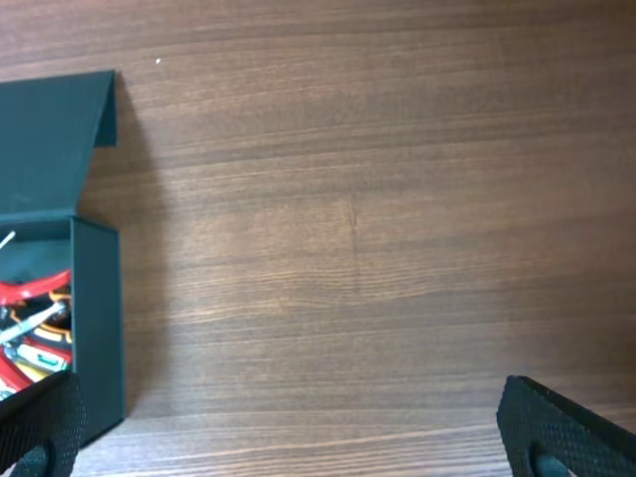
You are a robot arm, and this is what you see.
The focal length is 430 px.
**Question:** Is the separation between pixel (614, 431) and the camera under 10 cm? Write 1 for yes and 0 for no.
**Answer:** 1

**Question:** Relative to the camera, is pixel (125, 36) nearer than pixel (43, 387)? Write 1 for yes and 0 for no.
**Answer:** 0

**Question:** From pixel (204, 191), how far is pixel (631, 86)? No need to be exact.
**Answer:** 43 cm

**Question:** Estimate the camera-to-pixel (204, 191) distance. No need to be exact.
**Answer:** 41 cm

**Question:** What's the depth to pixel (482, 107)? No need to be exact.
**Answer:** 43 cm

